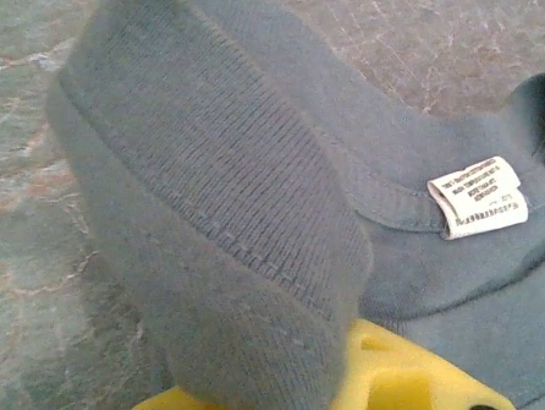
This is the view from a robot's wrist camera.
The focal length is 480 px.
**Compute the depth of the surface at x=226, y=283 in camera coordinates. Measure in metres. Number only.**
0.063

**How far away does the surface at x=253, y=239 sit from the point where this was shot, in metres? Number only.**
0.064

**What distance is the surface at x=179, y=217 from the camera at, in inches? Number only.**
2.6

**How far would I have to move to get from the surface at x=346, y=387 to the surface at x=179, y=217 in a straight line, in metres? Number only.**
0.034

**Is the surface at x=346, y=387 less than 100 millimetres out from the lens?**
Yes

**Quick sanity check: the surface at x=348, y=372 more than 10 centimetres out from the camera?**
No

